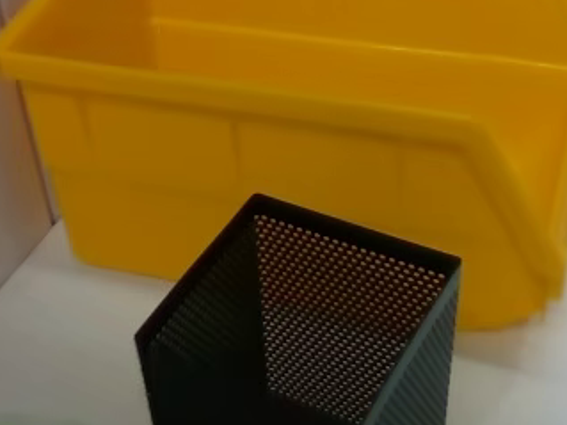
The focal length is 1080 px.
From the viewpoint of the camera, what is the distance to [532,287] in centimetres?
40.7

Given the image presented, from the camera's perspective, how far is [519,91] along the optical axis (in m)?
0.49

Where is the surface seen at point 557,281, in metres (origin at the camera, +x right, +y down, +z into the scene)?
(0.101, 0.026, 0.406)

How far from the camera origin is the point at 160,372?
304 millimetres

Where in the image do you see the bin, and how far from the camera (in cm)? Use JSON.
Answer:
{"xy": [299, 159], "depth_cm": 39.5}

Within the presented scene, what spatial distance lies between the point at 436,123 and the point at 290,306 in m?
0.08

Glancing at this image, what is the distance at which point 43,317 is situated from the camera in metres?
0.46

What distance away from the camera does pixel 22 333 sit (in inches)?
17.97

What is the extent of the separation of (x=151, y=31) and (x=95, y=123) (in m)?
0.12

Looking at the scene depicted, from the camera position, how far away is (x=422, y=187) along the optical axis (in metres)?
0.39

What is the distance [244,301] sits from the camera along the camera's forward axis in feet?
1.19

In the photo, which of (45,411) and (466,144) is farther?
(45,411)

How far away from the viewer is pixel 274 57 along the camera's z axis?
0.51 metres

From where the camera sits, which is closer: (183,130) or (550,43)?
(183,130)

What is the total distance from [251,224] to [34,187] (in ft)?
0.56

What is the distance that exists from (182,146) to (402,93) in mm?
137

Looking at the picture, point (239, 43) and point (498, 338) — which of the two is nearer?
point (498, 338)

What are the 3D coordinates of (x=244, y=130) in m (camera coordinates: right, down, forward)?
(-0.014, -0.030, 0.393)
